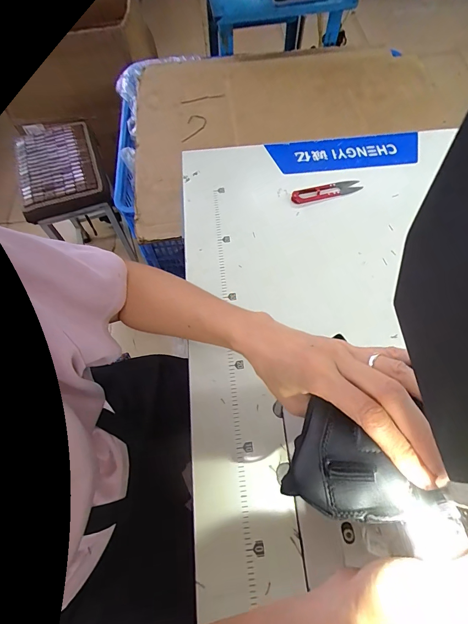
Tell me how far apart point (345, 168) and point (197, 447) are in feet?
1.654

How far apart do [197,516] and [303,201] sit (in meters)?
0.469

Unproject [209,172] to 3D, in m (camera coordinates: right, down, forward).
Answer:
(-0.042, -0.238, 0.569)

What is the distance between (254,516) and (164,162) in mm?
711

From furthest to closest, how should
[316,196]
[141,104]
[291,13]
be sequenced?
[291,13], [141,104], [316,196]

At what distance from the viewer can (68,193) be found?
0.875 m

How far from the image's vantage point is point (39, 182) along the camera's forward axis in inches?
35.25

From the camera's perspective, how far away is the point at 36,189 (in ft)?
2.901

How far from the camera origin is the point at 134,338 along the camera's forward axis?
4.089 ft

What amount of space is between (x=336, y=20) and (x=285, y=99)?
0.314 meters

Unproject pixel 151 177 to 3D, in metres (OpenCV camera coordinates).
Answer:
(-0.183, -0.297, 0.735)

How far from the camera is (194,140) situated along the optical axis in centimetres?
83.4

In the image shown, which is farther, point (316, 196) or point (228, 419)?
point (316, 196)

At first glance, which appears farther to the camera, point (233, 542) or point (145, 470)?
point (145, 470)

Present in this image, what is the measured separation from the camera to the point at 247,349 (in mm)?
305

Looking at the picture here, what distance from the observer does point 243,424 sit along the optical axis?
1.329 feet

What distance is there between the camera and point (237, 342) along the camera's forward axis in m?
0.311

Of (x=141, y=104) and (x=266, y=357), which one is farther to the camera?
(x=141, y=104)

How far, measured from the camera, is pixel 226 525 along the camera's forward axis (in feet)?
1.184

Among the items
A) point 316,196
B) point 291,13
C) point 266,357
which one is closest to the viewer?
point 266,357

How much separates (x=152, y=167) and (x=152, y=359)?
430 millimetres

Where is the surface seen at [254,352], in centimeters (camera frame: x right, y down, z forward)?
(1.8, 3.6, 30.0)

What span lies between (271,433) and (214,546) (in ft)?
0.429
